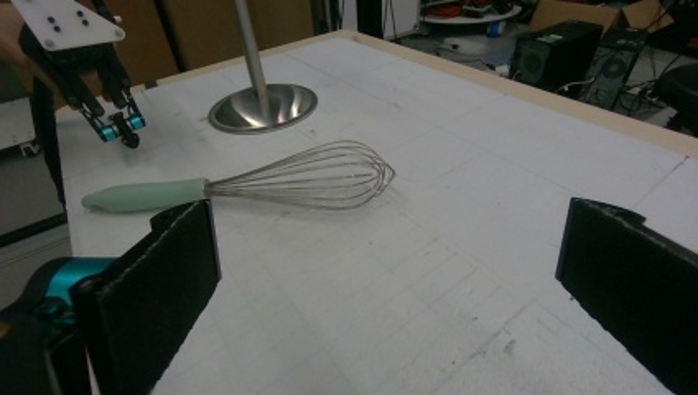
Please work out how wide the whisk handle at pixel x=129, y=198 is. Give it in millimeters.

24

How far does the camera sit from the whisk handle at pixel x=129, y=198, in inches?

12.7

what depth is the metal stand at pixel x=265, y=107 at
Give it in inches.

18.5

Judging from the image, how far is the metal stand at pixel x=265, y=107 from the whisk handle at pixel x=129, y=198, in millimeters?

209

